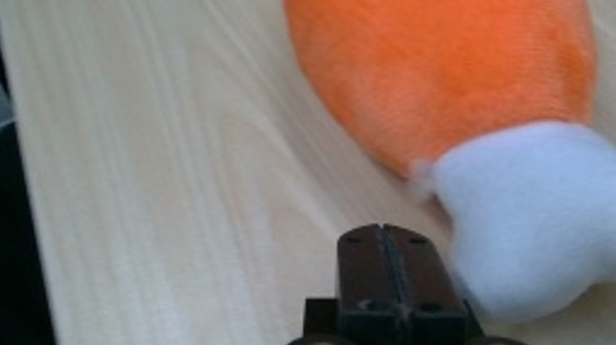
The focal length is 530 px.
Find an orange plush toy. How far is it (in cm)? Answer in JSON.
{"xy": [440, 25], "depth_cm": 11.3}
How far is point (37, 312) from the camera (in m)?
0.24
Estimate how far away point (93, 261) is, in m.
0.15
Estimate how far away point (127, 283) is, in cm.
14.9
